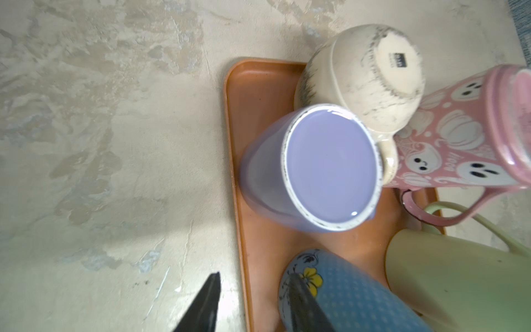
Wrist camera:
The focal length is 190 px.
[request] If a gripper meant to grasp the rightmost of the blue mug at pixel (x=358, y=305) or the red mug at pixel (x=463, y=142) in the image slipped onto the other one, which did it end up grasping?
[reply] the blue mug
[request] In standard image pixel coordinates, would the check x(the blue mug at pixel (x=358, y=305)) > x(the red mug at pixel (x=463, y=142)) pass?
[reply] no
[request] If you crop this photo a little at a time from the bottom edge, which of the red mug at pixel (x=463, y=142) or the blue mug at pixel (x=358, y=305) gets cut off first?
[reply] the blue mug
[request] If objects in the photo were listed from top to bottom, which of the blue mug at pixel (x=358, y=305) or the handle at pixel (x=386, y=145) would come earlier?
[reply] the handle
